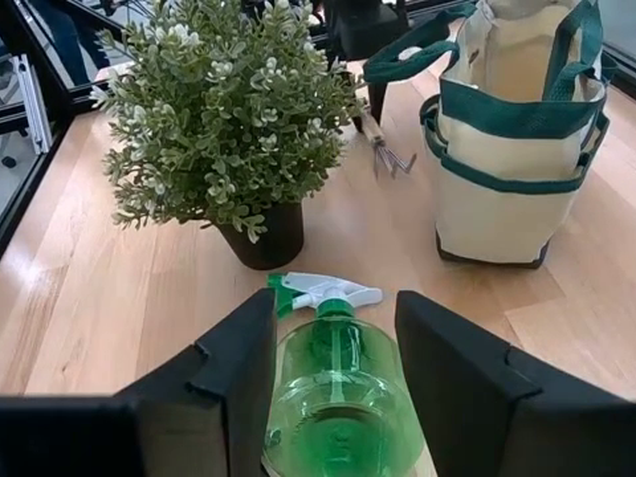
Q: What's the distance to the green spray bottle at 335,384 from the camera position?
A: 205mm
Q: distance from camera to pixel 19,325?
A: 382mm
Q: Quick check: how far is pixel 460,69 from the green spray bottle at 335,384?
A: 208mm
Q: How much distance separates the camera from pixel 29,48?
A: 613mm
Q: Depth of pixel 429,338 from the viewer?
A: 84mm
Q: how far apart pixel 29,48 and pixel 429,338
A: 756mm
Q: Between pixel 331,192 and pixel 460,69, what's closest to the camera?
A: pixel 460,69
Q: please estimate depth for pixel 215,39
A: 240mm
